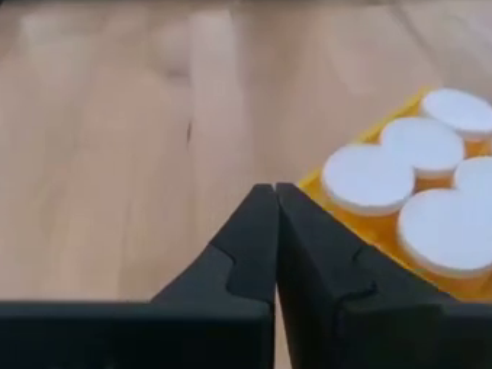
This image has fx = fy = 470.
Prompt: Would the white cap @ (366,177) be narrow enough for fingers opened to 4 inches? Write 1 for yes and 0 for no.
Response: 1

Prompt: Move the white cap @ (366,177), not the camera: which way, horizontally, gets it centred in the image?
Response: Left.

